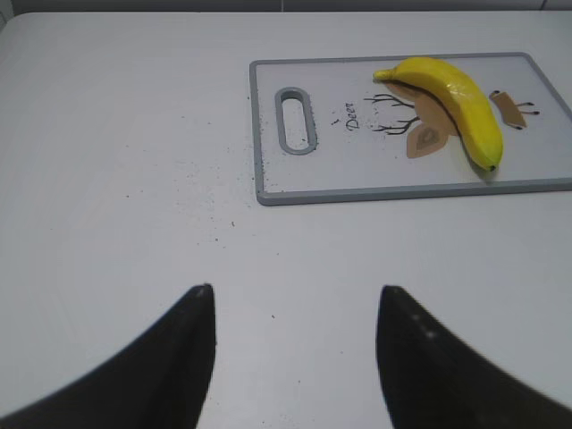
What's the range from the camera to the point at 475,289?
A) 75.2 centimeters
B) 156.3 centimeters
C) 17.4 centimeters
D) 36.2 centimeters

D)

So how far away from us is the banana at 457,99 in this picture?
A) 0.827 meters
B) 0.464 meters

B)

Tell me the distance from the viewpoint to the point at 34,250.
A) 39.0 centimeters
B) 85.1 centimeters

A)

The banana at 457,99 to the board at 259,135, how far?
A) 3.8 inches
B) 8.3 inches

B)

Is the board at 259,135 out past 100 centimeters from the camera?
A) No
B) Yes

A)

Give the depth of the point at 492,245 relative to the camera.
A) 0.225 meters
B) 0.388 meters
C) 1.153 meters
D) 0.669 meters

B)

